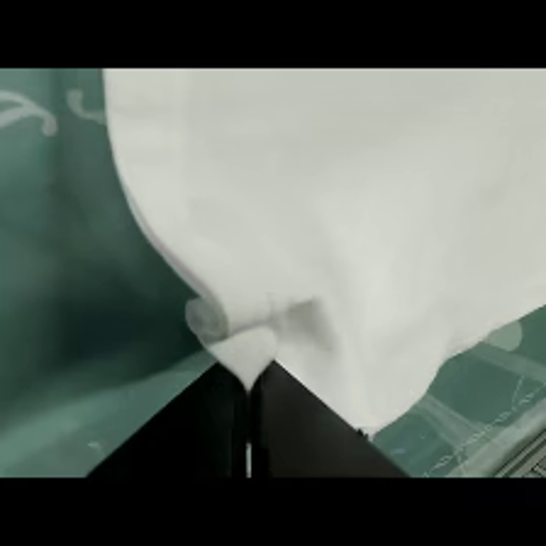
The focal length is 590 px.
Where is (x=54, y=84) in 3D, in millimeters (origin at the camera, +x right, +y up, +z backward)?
(-33, 33, -98)

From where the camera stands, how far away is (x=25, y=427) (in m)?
0.125

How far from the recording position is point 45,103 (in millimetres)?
98

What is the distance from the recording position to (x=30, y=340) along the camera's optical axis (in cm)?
11.7

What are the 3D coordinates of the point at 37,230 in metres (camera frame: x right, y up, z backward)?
(-0.040, 0.010, -0.108)

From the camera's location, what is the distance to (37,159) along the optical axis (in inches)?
4.01

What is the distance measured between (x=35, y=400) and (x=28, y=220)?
0.134ft

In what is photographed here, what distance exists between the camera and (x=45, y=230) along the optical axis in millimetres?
109

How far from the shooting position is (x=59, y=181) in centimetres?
10.6

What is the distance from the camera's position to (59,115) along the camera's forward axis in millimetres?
101

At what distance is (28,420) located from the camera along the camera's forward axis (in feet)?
0.409

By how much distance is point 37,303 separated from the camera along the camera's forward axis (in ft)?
0.375

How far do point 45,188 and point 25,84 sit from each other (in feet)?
0.060

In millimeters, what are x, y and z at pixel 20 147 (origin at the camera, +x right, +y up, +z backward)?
(-40, 23, -99)
